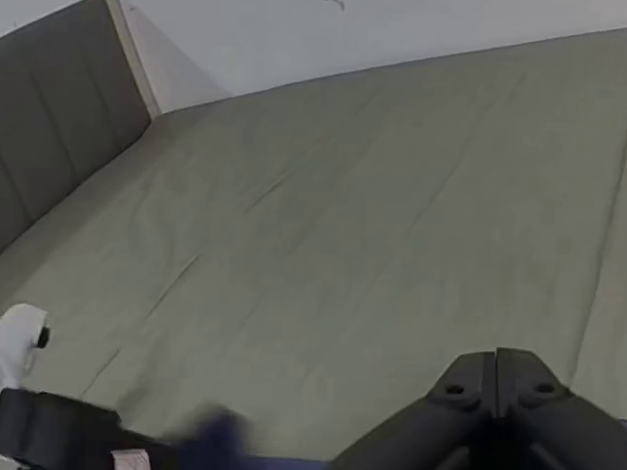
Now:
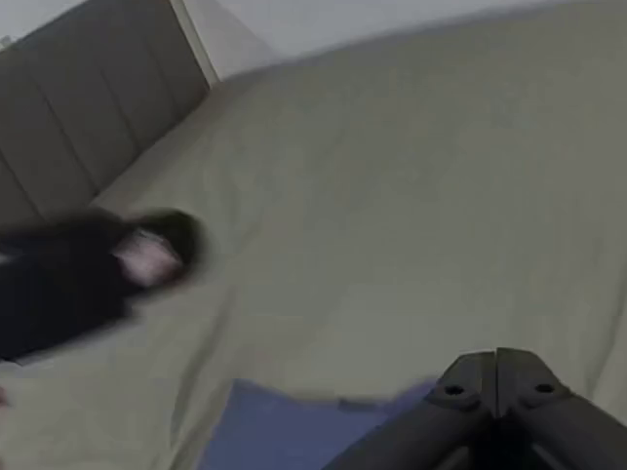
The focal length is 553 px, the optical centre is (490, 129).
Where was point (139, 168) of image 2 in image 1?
[78, 198]
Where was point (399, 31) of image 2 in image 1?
[348, 73]
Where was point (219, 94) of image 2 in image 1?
[162, 127]
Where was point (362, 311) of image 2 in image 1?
[308, 353]
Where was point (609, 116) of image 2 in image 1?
[563, 160]
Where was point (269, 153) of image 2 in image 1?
[212, 189]
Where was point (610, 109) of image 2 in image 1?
[564, 153]
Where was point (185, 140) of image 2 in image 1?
[126, 172]
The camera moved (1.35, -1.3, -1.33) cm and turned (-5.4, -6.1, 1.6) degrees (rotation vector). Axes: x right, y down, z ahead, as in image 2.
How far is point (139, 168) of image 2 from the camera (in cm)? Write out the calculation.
Same point in image 1: (78, 198)
Lens distortion: too large to triangulate
Estimated depth ~ 100.3 cm
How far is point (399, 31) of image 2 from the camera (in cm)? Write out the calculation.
Same point in image 1: (348, 73)
Lens distortion: small
With the camera's turn undone = (348, 73) rotated by (5.4, 6.1, -1.6) degrees = (406, 25)
Disparity in x = 406 - 399 = 7 px, too small to triangulate
Estimated depth ~ 124.8 cm
